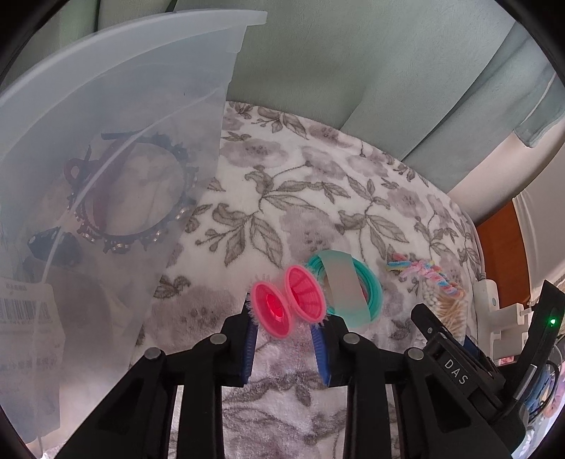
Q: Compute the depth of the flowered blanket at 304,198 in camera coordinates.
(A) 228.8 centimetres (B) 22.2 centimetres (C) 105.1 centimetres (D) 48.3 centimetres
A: (B) 22.2 centimetres
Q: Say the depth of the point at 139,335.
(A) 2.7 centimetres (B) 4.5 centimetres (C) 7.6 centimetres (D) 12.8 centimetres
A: (D) 12.8 centimetres
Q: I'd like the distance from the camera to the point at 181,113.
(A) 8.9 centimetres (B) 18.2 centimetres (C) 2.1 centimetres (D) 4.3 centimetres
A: (A) 8.9 centimetres
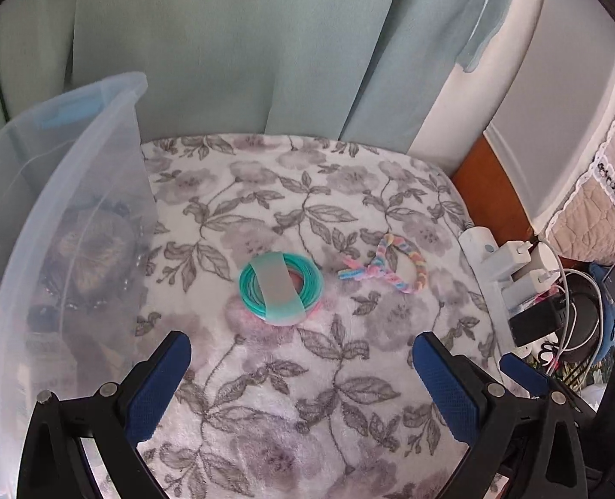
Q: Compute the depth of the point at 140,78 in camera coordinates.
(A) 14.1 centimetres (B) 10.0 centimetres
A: (A) 14.1 centimetres
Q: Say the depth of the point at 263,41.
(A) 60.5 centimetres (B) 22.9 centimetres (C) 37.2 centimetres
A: (B) 22.9 centimetres
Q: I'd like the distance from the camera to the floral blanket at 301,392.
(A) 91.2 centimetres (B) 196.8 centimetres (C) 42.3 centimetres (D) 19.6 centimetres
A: (D) 19.6 centimetres
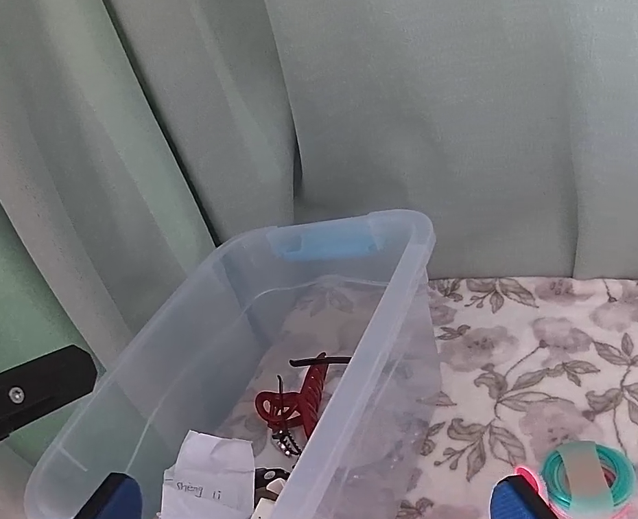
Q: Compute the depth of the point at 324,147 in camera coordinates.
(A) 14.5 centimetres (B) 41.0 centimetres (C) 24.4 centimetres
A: (B) 41.0 centimetres
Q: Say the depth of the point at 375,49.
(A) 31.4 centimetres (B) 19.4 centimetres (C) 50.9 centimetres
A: (A) 31.4 centimetres
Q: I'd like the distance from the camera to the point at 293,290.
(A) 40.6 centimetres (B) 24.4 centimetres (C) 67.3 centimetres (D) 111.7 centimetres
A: (A) 40.6 centimetres
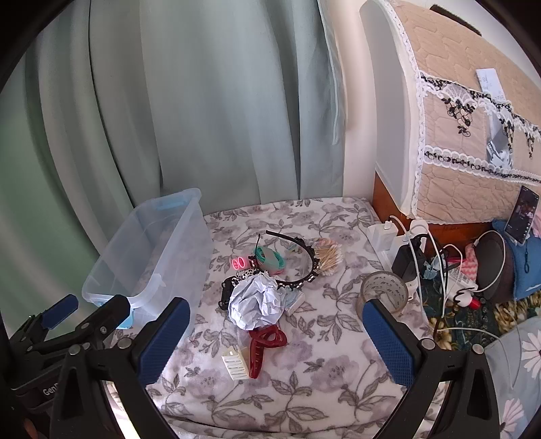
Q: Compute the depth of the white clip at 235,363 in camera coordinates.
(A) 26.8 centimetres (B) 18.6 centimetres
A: (A) 26.8 centimetres
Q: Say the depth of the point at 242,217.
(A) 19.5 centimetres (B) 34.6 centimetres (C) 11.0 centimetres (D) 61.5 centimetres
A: (D) 61.5 centimetres
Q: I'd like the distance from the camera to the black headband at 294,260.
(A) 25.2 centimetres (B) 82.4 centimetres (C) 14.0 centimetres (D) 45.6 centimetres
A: (D) 45.6 centimetres
